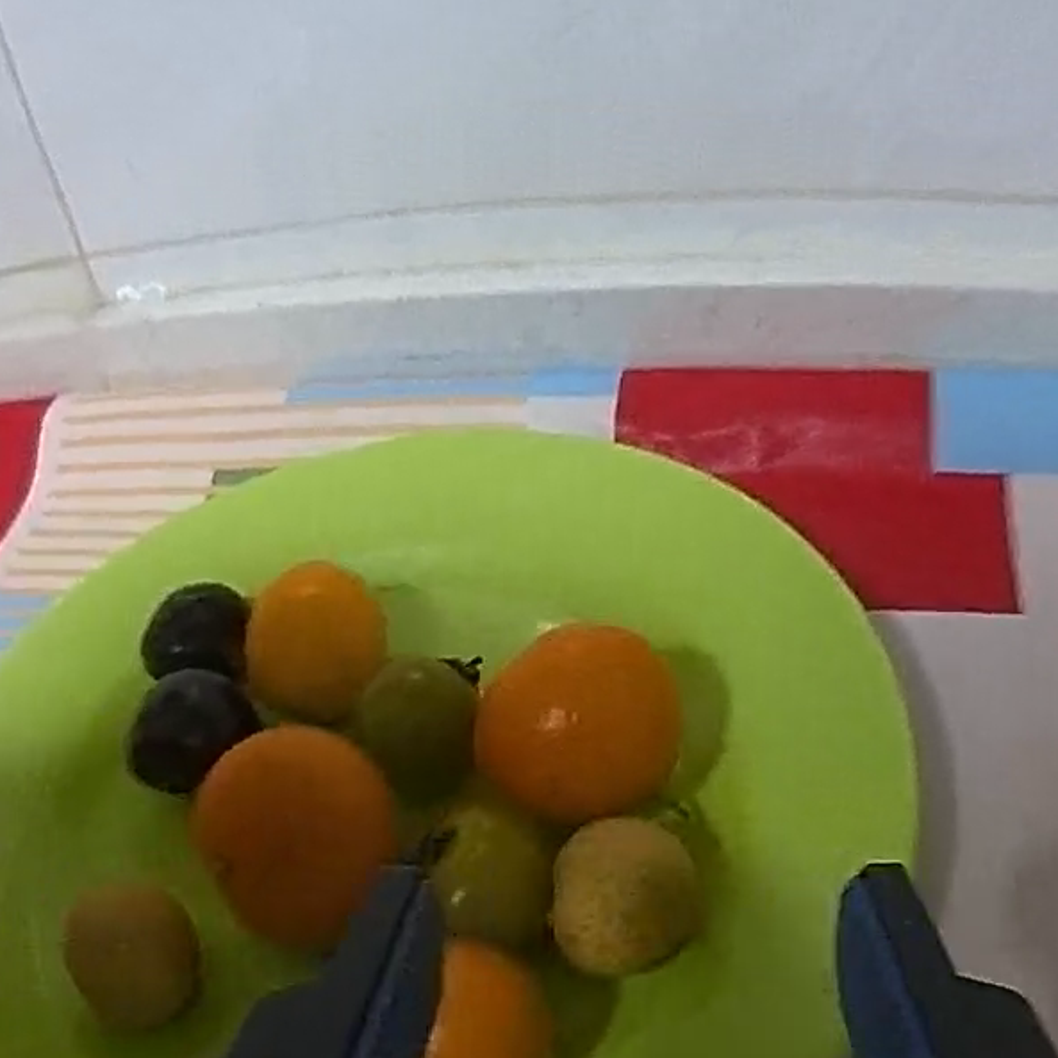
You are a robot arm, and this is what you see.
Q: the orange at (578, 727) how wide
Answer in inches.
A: approx. 1.5 in
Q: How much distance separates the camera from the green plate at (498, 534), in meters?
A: approx. 0.265 m
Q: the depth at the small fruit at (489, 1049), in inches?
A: approx. 6.2 in
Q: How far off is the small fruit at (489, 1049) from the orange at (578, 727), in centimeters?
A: approx. 5.9 cm
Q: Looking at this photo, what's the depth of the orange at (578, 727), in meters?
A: approx. 0.191 m
